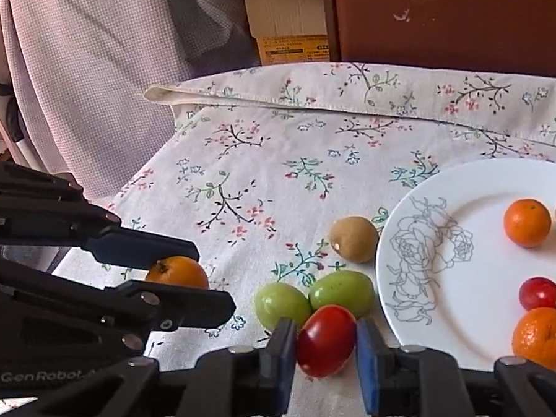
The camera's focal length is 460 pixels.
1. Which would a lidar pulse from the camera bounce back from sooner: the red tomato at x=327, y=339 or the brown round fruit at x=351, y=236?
The red tomato.
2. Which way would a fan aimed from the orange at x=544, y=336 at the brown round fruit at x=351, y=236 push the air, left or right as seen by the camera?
Left.
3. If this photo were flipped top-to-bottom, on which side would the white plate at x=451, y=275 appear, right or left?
Right.
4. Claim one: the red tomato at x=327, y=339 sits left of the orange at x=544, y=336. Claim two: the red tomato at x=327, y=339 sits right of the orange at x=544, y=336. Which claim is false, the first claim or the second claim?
The second claim.
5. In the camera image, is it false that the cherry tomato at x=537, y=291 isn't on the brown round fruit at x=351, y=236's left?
No.
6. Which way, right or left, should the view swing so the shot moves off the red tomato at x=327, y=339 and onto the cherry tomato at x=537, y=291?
Right.
